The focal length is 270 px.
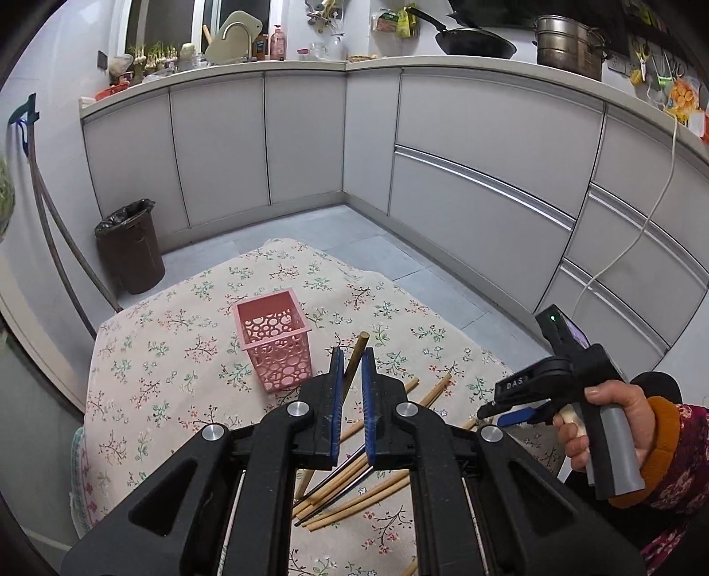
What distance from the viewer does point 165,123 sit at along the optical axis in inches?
28.80

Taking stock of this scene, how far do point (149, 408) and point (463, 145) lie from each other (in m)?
0.981

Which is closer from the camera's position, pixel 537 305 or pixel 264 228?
pixel 537 305

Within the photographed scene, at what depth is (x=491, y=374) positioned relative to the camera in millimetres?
348

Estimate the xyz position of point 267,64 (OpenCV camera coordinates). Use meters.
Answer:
(-0.358, -0.930, 0.800)

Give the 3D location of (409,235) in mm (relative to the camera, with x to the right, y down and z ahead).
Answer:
(229, -227, 1112)

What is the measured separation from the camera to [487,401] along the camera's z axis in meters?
0.316

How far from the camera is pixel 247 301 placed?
0.311 m

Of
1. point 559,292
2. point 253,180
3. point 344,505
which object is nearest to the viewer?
point 344,505

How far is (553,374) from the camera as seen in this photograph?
0.587 feet

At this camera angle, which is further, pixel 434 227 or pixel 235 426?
pixel 434 227

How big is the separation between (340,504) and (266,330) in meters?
0.231

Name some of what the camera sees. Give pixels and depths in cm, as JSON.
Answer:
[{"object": "pink holder", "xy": [276, 339], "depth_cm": 26.9}, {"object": "worktop", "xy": [177, 355], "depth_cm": 34.3}]

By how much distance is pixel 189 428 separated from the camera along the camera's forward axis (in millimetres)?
265

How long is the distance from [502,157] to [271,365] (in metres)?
0.766

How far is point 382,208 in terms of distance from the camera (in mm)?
1187

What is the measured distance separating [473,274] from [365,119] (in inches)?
31.58

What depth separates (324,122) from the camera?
112.0 cm
